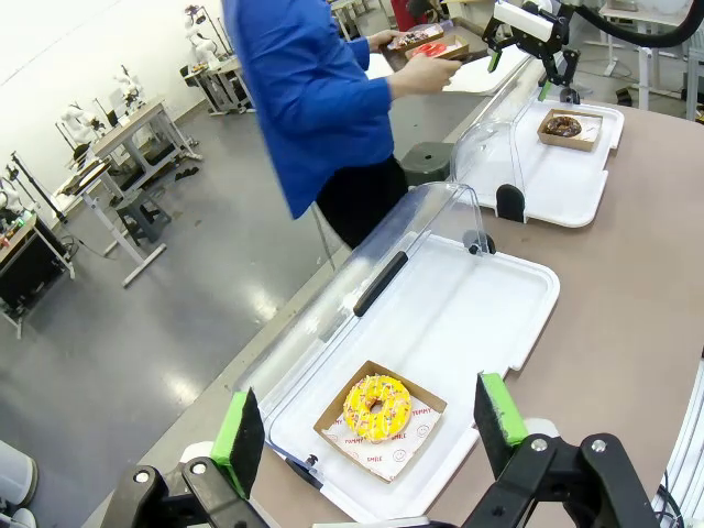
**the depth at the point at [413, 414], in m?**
The depth of the point at [413, 414] is 0.512 m.

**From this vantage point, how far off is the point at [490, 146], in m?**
The camera is separated from the point at [490, 146] by 0.699 m.

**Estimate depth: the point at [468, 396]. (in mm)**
The camera is separated from the point at [468, 396] by 506 mm.

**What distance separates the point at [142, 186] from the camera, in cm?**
Along the camera's viewing axis, the point at [142, 186] is 432.4 cm out.

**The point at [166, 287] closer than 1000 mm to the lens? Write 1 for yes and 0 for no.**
0

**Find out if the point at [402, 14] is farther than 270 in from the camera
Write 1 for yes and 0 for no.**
0

